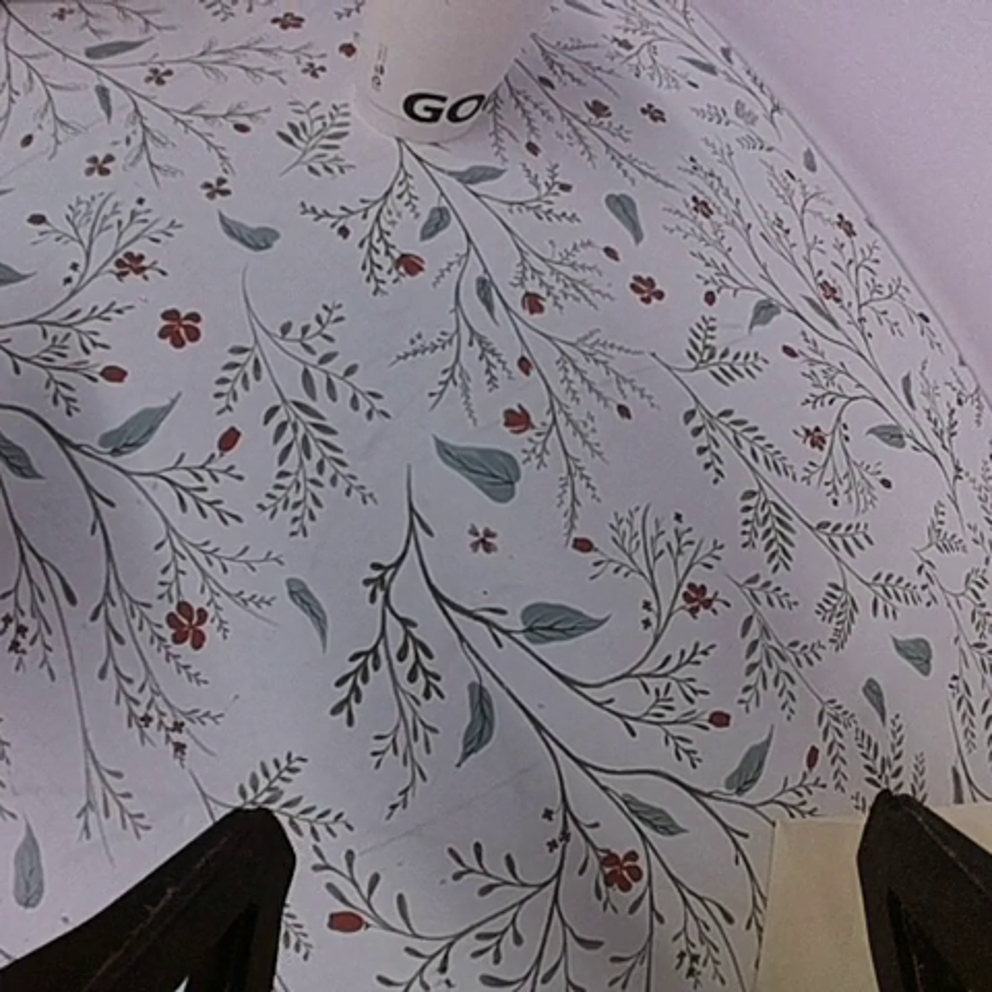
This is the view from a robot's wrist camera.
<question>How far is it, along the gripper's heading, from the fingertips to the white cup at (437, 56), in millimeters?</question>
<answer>231</answer>
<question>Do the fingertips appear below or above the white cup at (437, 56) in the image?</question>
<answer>below</answer>
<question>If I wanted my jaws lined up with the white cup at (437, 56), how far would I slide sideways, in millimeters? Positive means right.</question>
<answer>-50</answer>
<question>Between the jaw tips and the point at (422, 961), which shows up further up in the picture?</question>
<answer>the jaw tips</answer>
